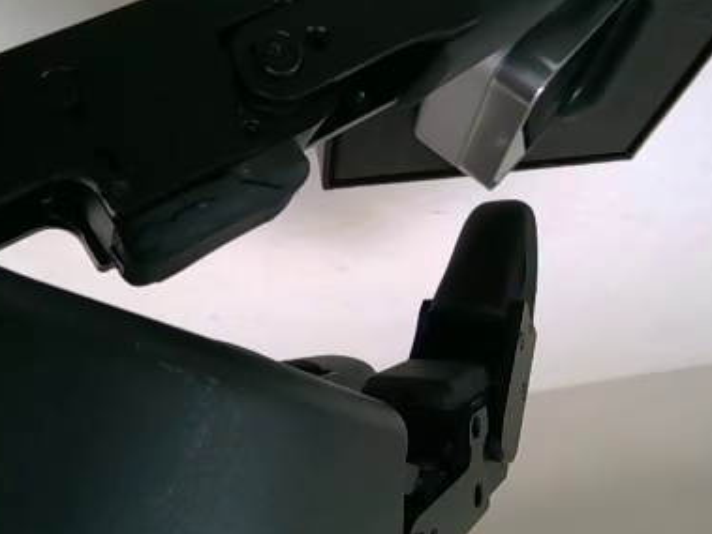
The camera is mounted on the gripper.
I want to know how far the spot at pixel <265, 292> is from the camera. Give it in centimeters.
Roughly 36.3 centimeters from the viewpoint.
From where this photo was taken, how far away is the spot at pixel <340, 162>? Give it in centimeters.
That's 17.9 centimeters.
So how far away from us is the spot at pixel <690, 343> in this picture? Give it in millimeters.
Estimated at 634 millimeters.
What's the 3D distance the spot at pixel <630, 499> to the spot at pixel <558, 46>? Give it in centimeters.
~98.2 centimeters
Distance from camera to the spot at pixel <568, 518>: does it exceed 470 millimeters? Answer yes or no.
yes
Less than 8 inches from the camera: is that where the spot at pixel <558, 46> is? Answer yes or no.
yes
